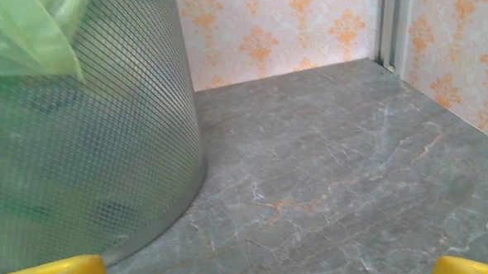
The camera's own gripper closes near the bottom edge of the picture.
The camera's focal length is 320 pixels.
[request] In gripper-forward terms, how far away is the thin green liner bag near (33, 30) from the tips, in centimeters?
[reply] 6.6 cm more.
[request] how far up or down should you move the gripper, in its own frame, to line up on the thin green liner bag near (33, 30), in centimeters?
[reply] You'd move 6.0 cm up.
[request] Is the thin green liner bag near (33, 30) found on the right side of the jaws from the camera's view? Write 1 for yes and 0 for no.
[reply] 0
